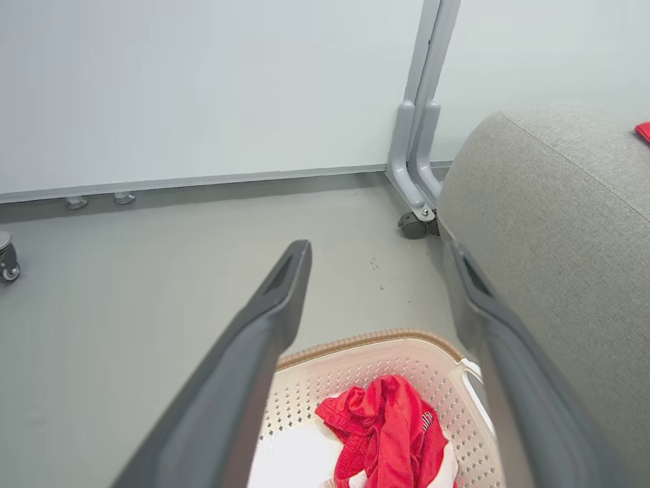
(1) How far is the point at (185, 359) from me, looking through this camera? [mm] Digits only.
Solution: 514
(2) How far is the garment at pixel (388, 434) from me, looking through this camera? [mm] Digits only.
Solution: 370
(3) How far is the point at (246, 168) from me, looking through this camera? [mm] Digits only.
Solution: 714
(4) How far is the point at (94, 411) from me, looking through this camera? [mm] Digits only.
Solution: 461
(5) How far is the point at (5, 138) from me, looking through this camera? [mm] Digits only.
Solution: 559
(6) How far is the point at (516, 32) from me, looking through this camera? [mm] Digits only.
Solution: 644
